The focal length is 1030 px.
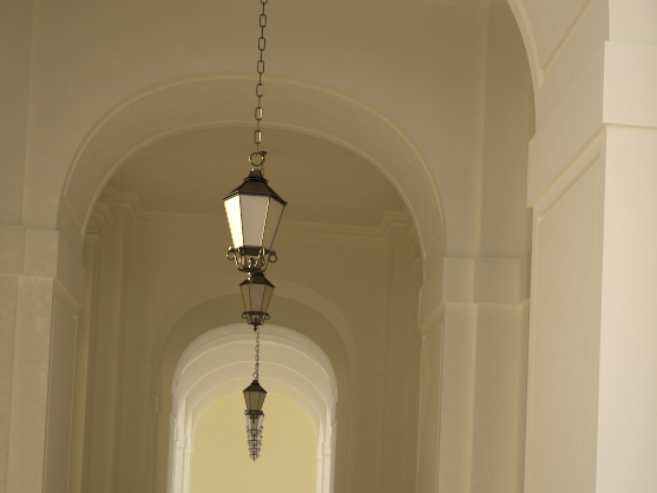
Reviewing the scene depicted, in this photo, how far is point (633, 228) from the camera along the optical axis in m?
5.34

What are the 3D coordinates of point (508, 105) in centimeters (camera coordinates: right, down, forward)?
(171, -130, 1022)

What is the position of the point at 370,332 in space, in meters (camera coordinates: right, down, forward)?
(0.75, 1.50, 18.33)

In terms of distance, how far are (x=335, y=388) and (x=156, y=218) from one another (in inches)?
269

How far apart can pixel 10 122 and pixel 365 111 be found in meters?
3.28

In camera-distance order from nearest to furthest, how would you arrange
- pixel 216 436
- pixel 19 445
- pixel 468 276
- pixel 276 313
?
pixel 19 445 → pixel 468 276 → pixel 276 313 → pixel 216 436

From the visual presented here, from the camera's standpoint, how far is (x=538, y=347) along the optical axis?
6.34 meters

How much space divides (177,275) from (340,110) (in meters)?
8.30

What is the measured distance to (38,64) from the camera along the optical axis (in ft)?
33.1

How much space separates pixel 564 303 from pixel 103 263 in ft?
40.8

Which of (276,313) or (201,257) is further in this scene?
(276,313)

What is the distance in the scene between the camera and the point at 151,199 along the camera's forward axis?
17732mm

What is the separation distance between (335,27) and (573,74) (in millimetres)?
4537

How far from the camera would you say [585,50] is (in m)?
5.97

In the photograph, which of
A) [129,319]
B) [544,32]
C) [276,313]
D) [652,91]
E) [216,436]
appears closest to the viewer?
[652,91]

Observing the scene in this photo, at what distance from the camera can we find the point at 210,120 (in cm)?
1135

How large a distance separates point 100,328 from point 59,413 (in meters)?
7.19

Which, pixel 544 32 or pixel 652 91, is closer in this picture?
pixel 652 91

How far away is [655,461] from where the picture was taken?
199 inches

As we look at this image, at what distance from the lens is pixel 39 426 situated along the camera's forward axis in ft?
30.4

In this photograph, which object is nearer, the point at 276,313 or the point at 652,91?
the point at 652,91

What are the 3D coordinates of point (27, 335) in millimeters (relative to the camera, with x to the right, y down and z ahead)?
(-2707, 806, 9454)

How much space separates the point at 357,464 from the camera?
58.2 ft
